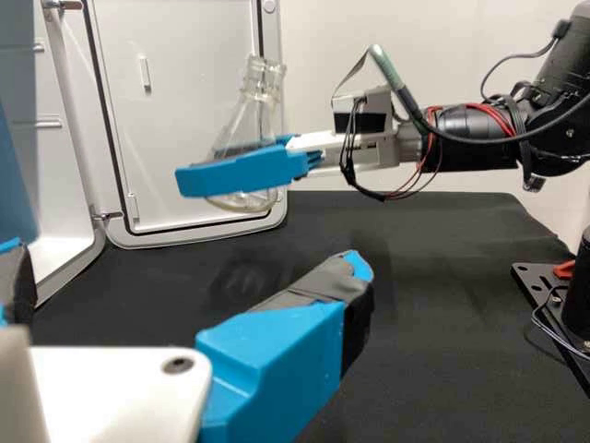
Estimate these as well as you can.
Of point (363, 389) and point (190, 291), which is a longer way from the camera? Point (190, 291)
Next: point (575, 370) or point (79, 313), which is closer to the camera? Point (575, 370)
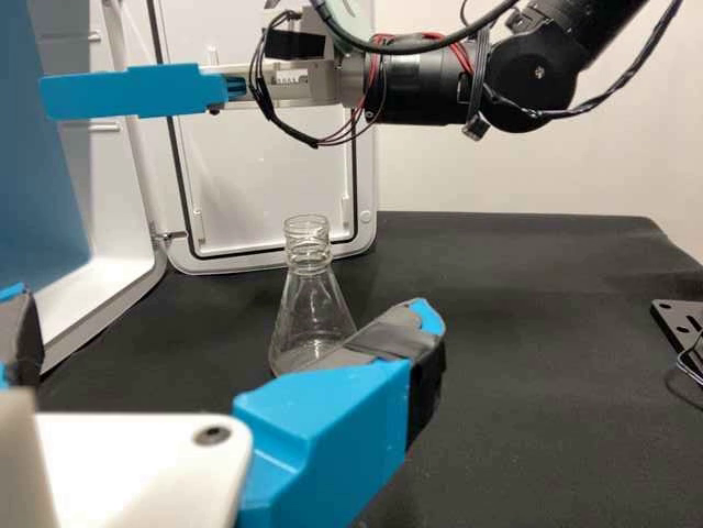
Of point (638, 249) and point (134, 173), which is a longer way from the camera? Point (638, 249)
Next: point (503, 397) or point (211, 221), which is closer to the camera? Point (503, 397)
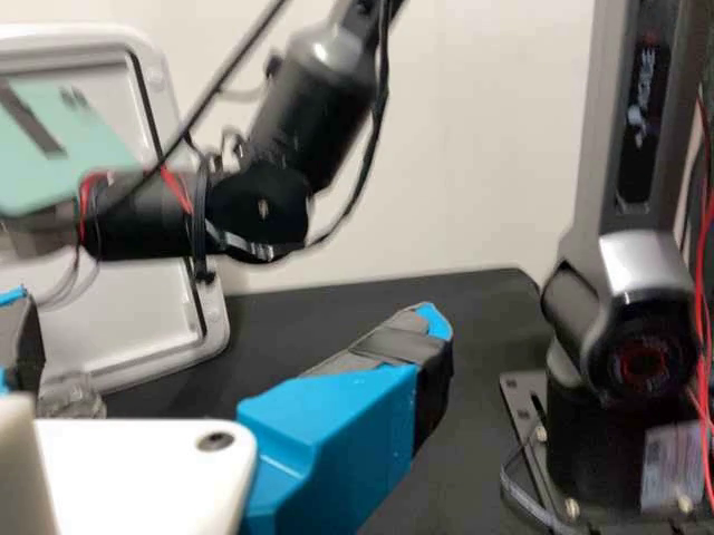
Of point (102, 75) and point (466, 142), which is a longer way from the camera? Point (466, 142)
Next: point (628, 215) or point (453, 75), which is closer to the camera? Point (628, 215)
